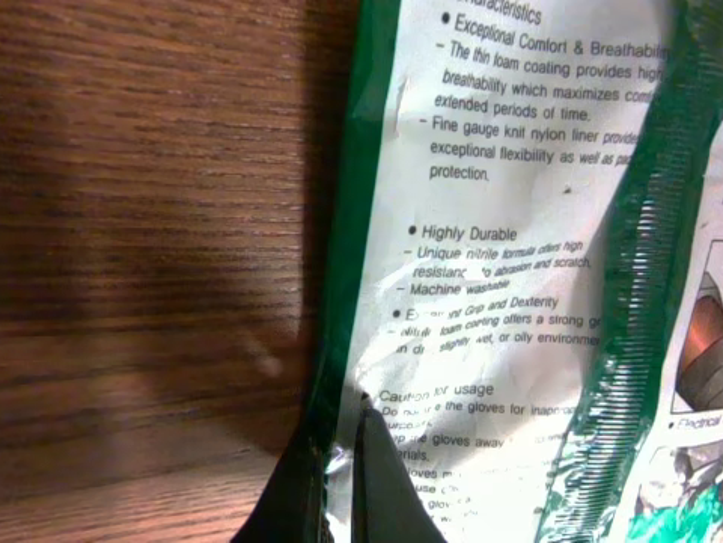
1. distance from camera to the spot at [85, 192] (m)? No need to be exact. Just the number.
0.07
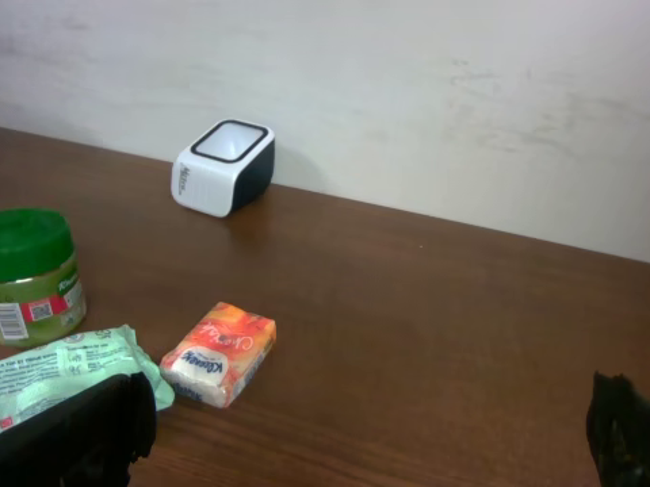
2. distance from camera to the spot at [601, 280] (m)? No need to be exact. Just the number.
0.51
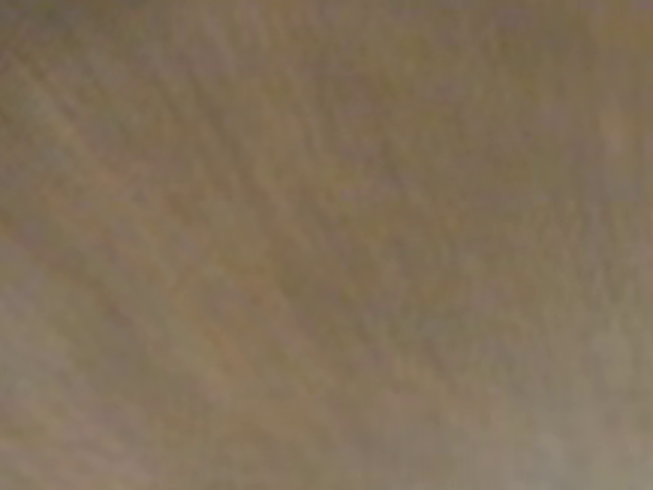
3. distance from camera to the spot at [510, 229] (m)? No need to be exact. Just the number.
0.17
